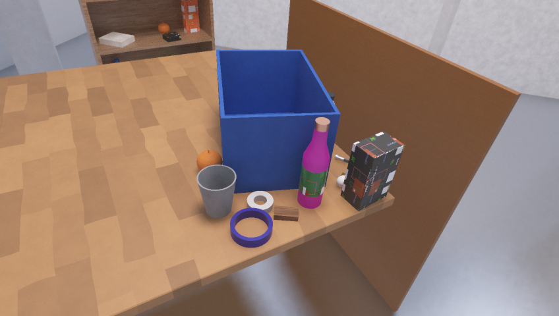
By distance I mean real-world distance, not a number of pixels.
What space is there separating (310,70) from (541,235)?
1.900m

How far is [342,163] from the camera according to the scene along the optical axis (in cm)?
95.2

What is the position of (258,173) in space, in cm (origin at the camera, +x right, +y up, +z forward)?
(-5.0, -3.7, 80.2)

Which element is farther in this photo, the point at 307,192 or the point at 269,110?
the point at 269,110

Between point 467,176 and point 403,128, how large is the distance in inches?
10.59

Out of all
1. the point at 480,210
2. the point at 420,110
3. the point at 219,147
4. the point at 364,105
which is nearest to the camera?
the point at 219,147

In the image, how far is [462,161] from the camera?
101.8cm

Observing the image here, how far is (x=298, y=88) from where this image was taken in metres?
1.065

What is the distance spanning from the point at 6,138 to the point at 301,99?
0.854 metres

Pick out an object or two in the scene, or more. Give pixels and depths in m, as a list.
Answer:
- block [286, 213]: 0.768 m
- bottle [314, 166]: 0.725 m
- box [371, 170]: 0.728 m

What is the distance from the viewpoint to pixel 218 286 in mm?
1564

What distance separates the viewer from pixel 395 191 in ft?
4.290

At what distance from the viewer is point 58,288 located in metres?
0.610

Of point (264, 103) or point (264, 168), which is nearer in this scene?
point (264, 168)

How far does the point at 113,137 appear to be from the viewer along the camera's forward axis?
0.977 m

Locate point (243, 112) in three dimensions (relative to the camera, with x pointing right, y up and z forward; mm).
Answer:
(-120, 151, 1119)

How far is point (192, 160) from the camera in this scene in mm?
918

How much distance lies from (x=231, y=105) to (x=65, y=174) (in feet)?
1.659
